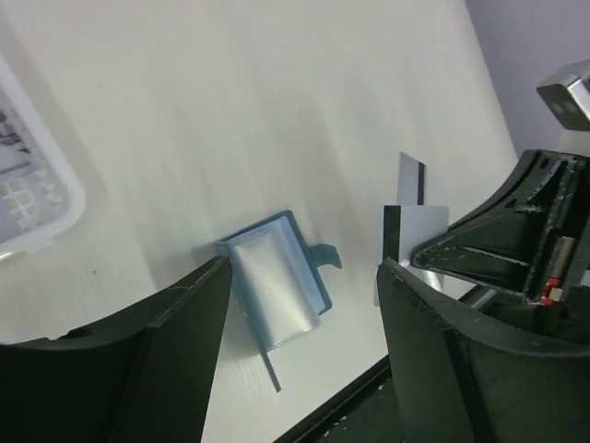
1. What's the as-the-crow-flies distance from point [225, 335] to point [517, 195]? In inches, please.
9.5 in
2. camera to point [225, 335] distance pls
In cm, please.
29.1 cm
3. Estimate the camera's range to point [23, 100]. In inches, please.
9.5 in
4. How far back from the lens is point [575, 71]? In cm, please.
22.9 cm
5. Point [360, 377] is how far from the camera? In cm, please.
36.1 cm
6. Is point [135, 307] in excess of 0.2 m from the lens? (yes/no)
no
